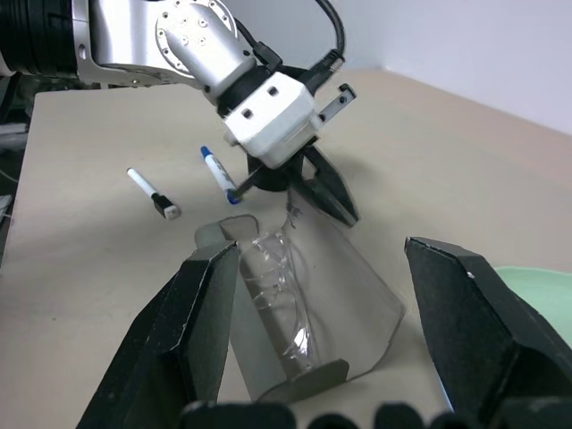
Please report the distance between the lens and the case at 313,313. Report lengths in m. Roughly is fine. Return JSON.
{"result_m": 0.24}
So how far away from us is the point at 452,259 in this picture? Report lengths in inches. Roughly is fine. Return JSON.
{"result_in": 3}
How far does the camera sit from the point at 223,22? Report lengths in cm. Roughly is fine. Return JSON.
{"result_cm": 22}
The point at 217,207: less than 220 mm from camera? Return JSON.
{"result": false}
